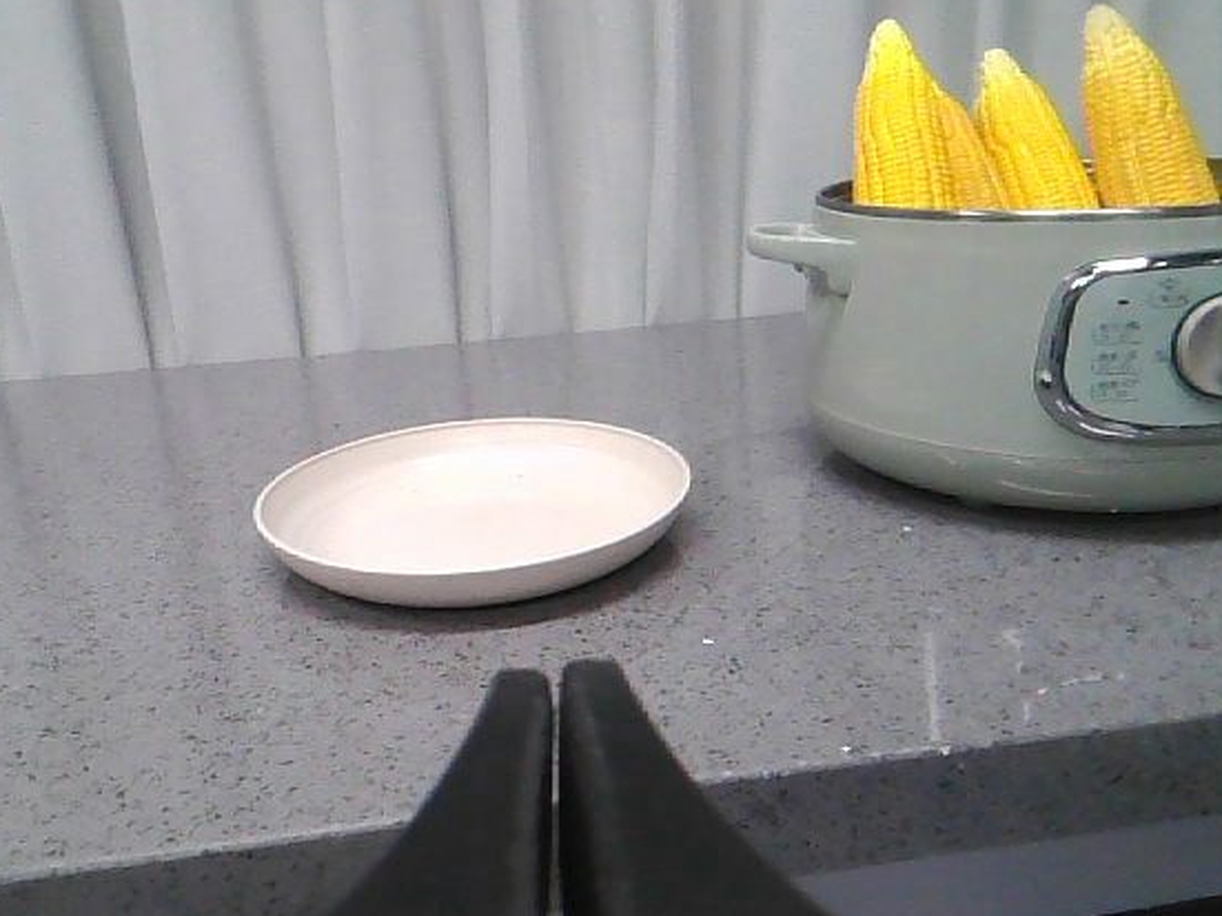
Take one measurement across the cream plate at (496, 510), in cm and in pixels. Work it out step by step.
Physical span ≈ 18.4 cm
Endpoints: (259, 532), (686, 493)
Span in the image = √((686 − 259)² + (532 − 493)²) = 429 px
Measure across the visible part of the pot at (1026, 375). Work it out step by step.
Physical span ≈ 12.0 cm
Endpoints: (1017, 214), (1034, 504)
Span in the image = √((1034 − 1017)² + (504 − 214)²) = 290 px
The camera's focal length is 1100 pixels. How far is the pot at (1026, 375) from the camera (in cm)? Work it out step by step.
Distance = focal length × physical span ÷ span in the image = 1100 × 12.0 ÷ 290 = 45.5 cm
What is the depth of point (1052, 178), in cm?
57.2
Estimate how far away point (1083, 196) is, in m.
0.57
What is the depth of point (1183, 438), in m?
0.43
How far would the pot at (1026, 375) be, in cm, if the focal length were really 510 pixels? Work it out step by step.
Distance = focal length × physical span ÷ span in the image = 510 × 12.0 ÷ 290 = 21.1 cm
